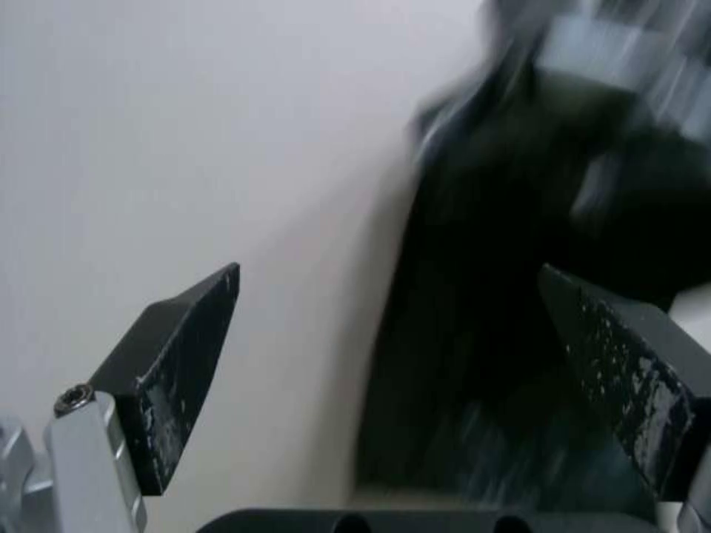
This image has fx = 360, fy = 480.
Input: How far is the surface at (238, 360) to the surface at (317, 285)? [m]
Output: 0.104 metres.
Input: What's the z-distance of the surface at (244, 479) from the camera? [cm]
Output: 39.4 centimetres.
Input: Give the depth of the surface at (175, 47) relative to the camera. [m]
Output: 0.363 metres.
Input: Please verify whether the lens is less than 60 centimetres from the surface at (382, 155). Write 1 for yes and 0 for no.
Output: 1
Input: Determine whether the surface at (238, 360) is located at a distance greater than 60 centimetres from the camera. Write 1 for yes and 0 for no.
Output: 0
